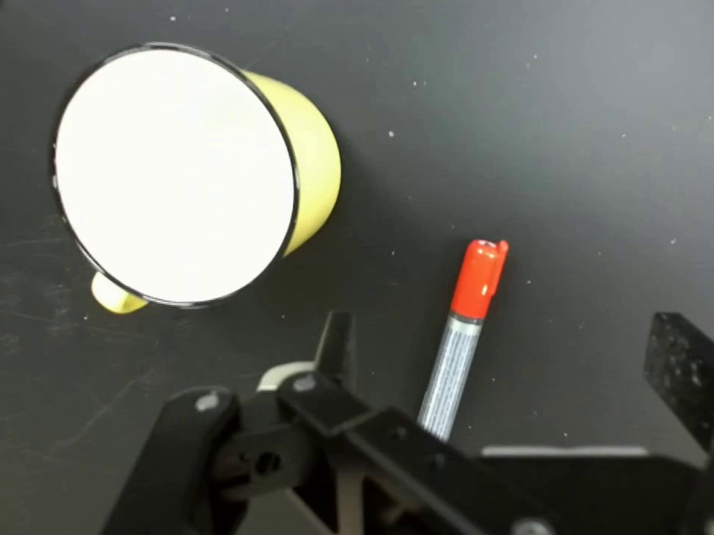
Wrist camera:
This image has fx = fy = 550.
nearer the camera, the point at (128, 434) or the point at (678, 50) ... the point at (678, 50)
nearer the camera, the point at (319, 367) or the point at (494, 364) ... the point at (319, 367)
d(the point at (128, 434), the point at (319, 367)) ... 27 centimetres
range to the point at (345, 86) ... 27 centimetres
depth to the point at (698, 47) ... 23 centimetres
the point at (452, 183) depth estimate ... 27 centimetres
